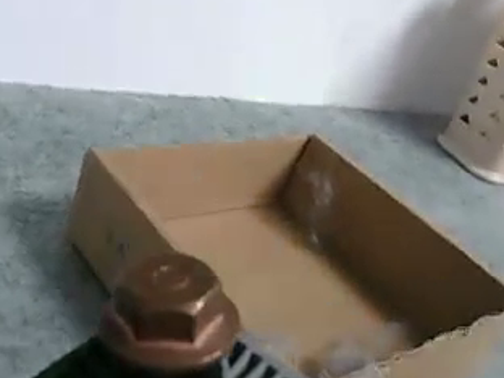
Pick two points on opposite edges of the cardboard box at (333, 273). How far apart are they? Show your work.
Actual span ≈ 21.8 cm
Edges: (91, 149), (488, 353)
Span in the image = √((488 − 91)² + (353 − 149)²) = 446 px
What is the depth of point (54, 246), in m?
0.379
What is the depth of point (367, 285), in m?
0.409
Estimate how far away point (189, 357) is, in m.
0.108
